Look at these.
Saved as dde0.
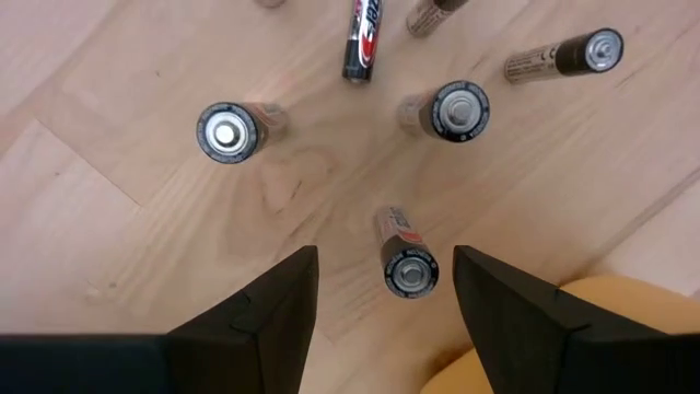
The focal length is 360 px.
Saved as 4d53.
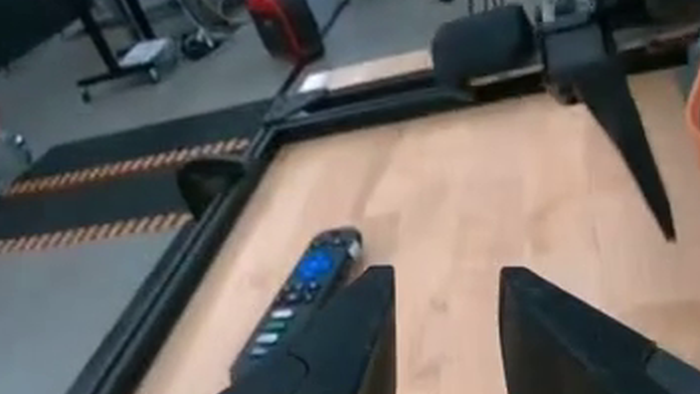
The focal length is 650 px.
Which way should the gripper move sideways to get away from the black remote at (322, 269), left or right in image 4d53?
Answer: right
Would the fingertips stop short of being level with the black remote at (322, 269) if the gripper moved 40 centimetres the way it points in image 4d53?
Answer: no
